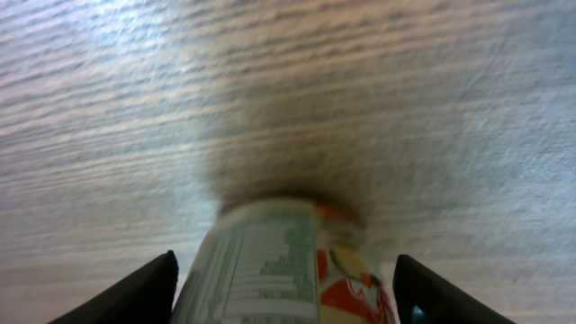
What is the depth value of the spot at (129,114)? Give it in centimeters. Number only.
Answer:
9.5
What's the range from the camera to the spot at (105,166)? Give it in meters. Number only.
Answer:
0.107
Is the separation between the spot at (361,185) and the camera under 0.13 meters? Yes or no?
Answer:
Yes
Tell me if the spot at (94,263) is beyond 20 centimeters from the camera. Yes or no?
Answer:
No
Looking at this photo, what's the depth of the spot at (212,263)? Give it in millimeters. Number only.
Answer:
84
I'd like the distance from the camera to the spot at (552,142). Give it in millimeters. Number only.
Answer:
84
